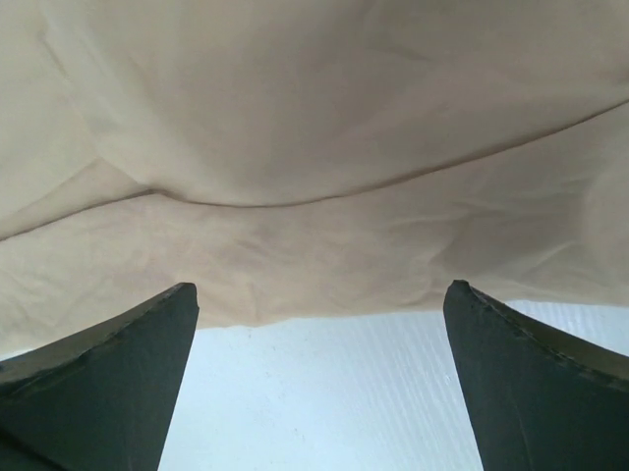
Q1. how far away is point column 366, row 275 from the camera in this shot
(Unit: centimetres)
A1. 21 cm

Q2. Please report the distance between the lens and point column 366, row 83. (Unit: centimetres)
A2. 16 cm

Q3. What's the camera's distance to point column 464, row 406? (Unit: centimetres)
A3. 23 cm

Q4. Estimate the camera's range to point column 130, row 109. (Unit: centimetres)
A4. 21 cm

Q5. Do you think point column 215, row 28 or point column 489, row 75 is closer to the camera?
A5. point column 489, row 75

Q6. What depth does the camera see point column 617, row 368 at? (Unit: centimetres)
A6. 7 cm

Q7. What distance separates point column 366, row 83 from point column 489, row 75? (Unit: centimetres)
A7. 4 cm

